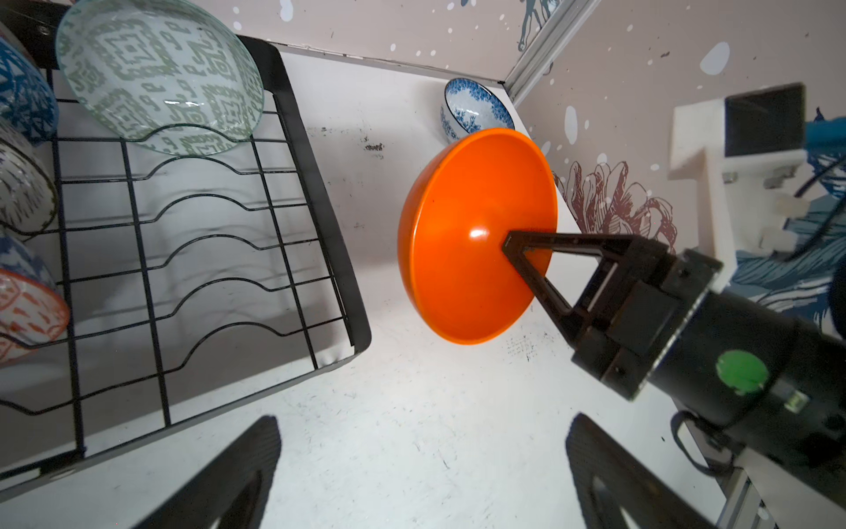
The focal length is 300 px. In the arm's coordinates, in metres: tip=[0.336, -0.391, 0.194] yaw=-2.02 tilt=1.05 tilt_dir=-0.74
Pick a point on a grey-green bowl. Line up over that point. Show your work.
Grey-green bowl: pixel (160, 77)
Where the gripper would land: (320, 434)
Gap right in the image ≈ -0.181 m
Gap up in the image ≈ 0.248 m
Image right, in the arm's axes = (cos(yaw), sin(yaw)) = (cos(-2.02), sin(-2.02)) = (-0.434, -0.901)
Image up, in the arm's axes = (-sin(yaw), cos(yaw)) = (0.901, -0.434)
Move = gap right × image right + gap up × image up = -0.181 × (-0.434, -0.901) + 0.248 × (0.901, -0.434) = (0.302, 0.055) m
Target = tip + move = (0.336, -0.391) + (0.302, 0.055) = (0.638, -0.336) m
Length of the move = √(0.302² + 0.055²) = 0.307 m
Already lined up (within 0.02 m)? 0.307 ≥ 0.02, so no
